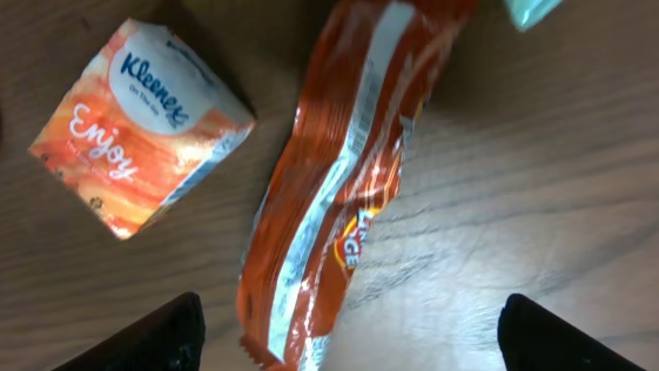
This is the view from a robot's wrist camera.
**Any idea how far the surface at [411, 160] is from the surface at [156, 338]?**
10.9 centimeters.

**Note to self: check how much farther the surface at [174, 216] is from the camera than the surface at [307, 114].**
5.1 centimeters.

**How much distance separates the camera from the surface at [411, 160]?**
15.3 centimeters.

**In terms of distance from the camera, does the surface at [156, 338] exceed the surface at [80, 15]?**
No.

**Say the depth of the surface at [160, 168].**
14.4 centimeters.

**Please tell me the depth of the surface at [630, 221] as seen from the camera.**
14.3 centimeters.

